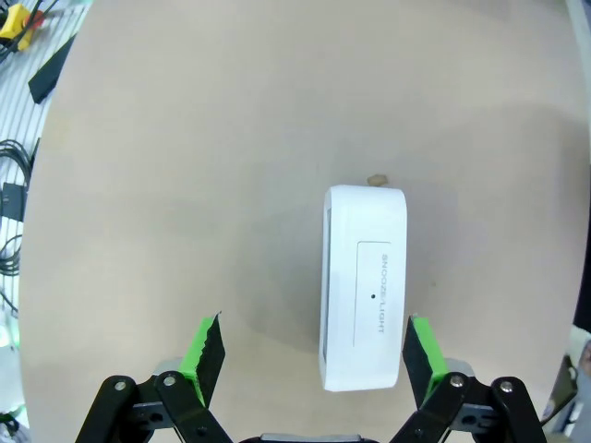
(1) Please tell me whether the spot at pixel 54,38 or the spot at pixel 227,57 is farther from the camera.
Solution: The spot at pixel 54,38
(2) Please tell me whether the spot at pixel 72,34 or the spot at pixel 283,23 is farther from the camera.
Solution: The spot at pixel 72,34
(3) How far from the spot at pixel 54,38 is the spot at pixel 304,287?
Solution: 64.2 cm
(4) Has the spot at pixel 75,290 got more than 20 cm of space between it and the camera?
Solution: Yes
